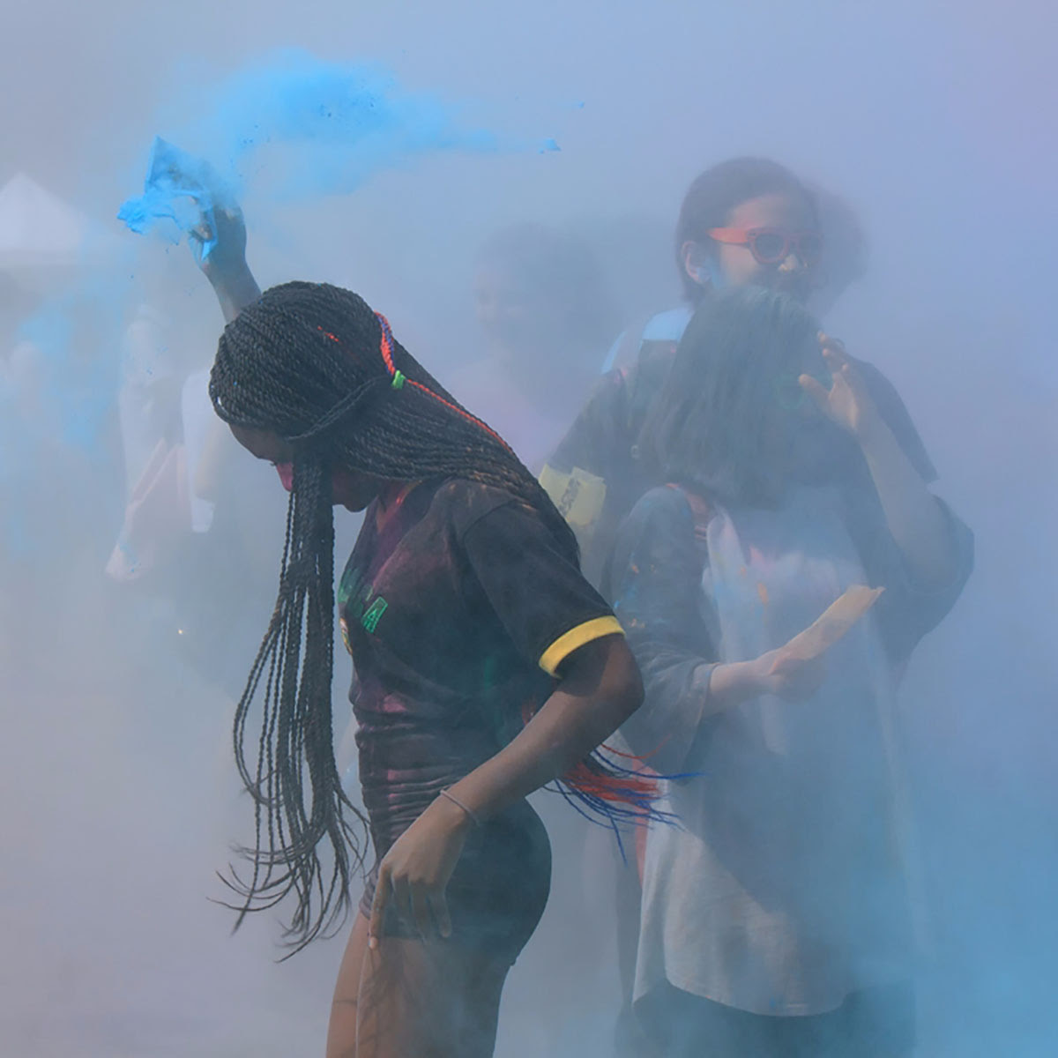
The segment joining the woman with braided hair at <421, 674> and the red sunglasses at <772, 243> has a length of 0.75 m.
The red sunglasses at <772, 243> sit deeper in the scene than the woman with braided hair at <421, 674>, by 0.34 m.
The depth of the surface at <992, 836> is 1.83 m.
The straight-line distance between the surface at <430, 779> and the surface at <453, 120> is 0.89 m.
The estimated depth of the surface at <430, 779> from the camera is 1.53 m.
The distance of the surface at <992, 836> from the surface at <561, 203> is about 0.98 m.
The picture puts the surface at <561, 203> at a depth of 1.91 m.
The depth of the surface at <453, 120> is 1.92 m.
